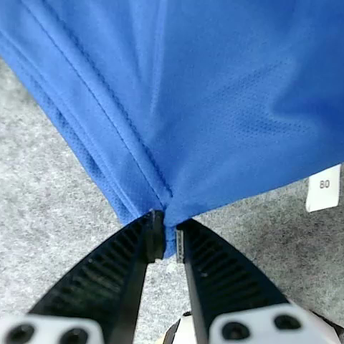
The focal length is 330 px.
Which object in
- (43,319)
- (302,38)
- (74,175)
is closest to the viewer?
(43,319)

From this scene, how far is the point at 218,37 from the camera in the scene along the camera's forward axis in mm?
118

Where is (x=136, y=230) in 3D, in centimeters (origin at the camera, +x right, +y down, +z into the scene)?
(-1.3, 2.1, 11.9)

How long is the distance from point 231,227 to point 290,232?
30 mm

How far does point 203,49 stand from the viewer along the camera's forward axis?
0.119 m

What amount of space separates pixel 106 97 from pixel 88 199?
0.181 ft

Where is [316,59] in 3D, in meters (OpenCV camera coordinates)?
(0.054, -0.042, 0.121)

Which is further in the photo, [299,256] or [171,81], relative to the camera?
[299,256]

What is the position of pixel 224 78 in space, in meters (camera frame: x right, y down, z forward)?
(0.020, -0.036, 0.124)

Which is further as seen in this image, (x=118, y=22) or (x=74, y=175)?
(x=74, y=175)

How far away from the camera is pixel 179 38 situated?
11.7 cm

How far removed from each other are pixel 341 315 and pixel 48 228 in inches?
6.82

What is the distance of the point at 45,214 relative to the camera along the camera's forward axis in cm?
16.4

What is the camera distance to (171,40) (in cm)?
11.7

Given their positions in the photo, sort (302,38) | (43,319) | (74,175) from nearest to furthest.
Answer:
(43,319) → (302,38) → (74,175)

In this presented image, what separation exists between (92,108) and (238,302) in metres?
0.088

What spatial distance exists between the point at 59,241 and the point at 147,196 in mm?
64

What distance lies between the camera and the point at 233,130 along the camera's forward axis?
0.131 meters

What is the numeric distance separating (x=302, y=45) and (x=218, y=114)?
0.039 metres

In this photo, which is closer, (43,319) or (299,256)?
(43,319)

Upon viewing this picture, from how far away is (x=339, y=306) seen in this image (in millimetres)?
187

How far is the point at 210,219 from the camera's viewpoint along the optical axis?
164 mm

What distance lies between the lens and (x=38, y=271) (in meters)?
0.184
